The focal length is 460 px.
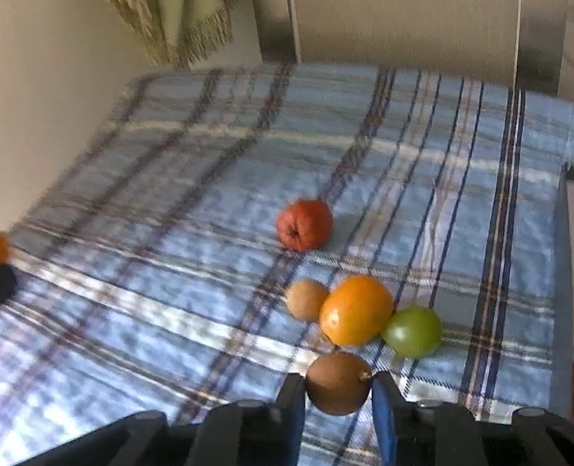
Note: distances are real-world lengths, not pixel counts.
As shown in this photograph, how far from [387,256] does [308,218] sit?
0.176ft

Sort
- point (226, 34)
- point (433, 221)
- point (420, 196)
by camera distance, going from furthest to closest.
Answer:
point (226, 34) > point (420, 196) > point (433, 221)

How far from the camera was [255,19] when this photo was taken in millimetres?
583

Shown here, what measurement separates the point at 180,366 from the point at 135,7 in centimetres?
41.9

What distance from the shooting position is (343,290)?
228 mm

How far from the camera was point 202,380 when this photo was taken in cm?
23.0

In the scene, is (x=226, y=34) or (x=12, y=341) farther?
(x=226, y=34)

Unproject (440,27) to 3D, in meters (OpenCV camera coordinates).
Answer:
(0.173, -0.244, 0.490)

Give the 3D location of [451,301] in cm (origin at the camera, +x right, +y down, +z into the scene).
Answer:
(9.1, 3.7, 24.5)

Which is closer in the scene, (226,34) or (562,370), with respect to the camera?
(562,370)

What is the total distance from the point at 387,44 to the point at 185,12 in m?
0.251

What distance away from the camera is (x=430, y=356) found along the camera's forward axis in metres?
0.220

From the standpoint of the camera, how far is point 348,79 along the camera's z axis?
1.458 ft

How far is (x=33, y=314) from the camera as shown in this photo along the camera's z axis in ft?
0.936

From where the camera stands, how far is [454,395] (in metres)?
0.201

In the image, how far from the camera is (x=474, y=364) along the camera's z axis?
212 millimetres

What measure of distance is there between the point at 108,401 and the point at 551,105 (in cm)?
43.1

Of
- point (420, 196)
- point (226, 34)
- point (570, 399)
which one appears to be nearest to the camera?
point (570, 399)

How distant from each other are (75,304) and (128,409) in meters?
0.106

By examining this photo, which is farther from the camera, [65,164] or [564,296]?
[65,164]

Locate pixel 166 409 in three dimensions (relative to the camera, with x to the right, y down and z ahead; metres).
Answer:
(-0.061, 0.086, 0.216)

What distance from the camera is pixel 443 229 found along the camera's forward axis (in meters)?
0.294

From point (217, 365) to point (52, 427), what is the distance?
0.097 metres
